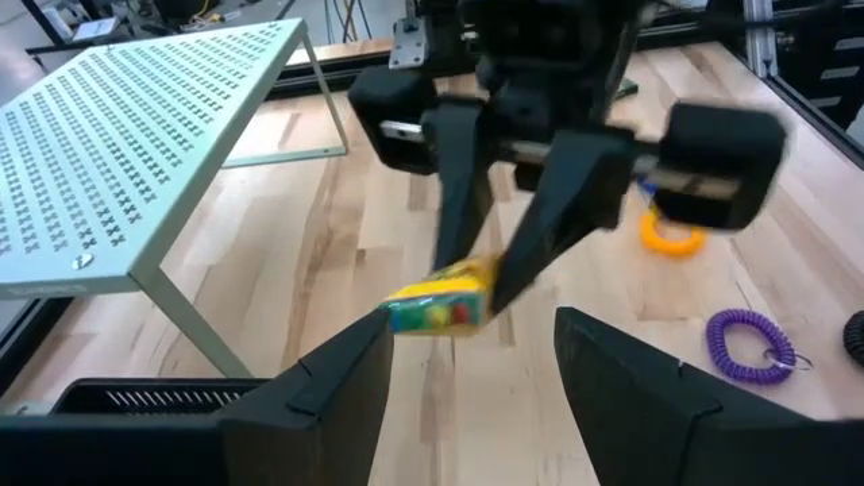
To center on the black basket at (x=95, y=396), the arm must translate left.
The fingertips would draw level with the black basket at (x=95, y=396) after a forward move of 13 cm.
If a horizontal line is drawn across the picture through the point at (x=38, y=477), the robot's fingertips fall above it.
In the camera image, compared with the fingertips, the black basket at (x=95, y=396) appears lower.
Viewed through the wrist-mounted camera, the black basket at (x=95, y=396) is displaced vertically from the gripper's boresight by 13 cm down.
